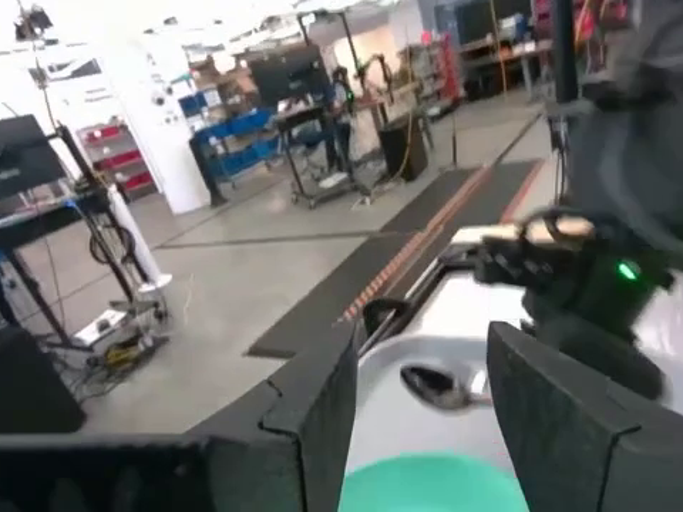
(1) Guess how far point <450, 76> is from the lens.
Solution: 5.30 m.
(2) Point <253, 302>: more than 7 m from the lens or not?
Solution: Nope.
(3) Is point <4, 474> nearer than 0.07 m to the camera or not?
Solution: Yep.
